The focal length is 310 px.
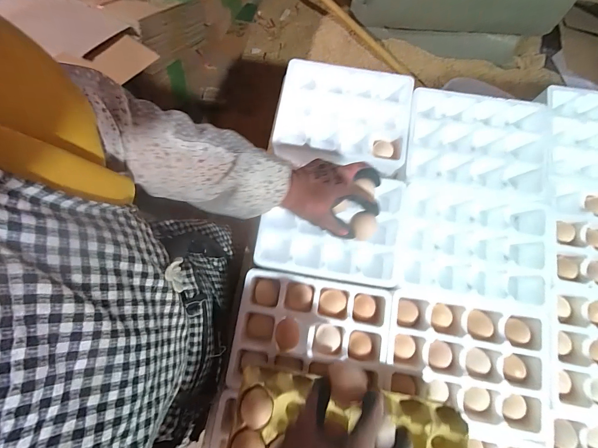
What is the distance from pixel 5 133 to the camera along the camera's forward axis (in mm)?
175

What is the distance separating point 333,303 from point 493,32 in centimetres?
144.1

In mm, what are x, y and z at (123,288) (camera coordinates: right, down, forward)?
(-131, 48, 227)

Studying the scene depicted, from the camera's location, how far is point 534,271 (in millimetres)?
515

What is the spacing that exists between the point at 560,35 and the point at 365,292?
1709 mm

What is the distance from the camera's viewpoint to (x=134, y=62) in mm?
829

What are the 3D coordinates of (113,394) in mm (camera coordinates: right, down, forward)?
(-124, 114, 204)

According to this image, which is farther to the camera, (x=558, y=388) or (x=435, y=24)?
(x=435, y=24)

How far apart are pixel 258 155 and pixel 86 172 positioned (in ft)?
0.57

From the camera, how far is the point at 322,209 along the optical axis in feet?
1.24

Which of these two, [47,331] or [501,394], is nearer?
[47,331]

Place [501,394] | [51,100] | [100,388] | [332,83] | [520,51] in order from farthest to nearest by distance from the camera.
[520,51], [332,83], [501,394], [51,100], [100,388]

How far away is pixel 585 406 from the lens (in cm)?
46.9

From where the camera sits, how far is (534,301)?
0.50 meters

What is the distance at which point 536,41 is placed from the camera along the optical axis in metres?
1.42

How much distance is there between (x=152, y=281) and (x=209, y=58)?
3.760 ft

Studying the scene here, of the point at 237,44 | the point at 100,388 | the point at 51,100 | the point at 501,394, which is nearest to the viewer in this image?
the point at 100,388

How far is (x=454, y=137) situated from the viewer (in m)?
0.60

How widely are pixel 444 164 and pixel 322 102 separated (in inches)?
10.19

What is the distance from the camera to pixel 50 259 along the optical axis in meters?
0.19

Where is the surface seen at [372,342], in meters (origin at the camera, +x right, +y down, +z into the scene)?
(0.121, 0.195, 0.503)

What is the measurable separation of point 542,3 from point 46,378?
167.6 centimetres

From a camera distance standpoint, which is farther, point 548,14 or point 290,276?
point 548,14
